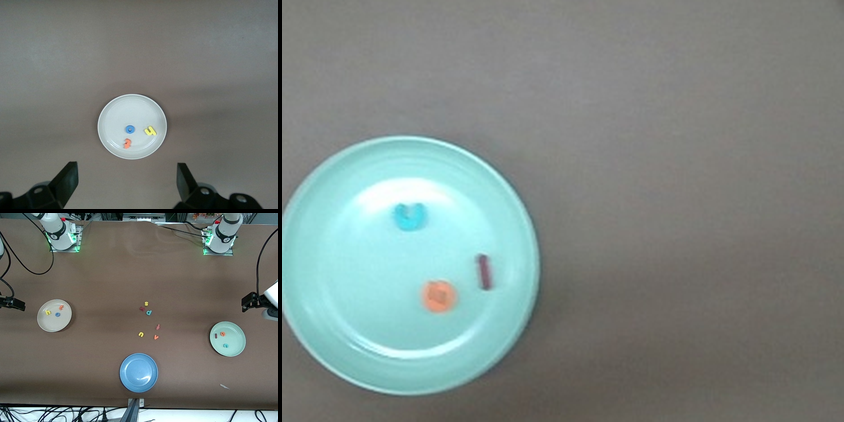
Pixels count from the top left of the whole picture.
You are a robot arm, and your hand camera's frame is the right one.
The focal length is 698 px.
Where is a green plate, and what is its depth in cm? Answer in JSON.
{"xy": [351, 304], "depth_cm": 54.6}
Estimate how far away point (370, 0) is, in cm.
53.9
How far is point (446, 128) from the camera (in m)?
0.55
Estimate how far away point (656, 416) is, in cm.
56.2
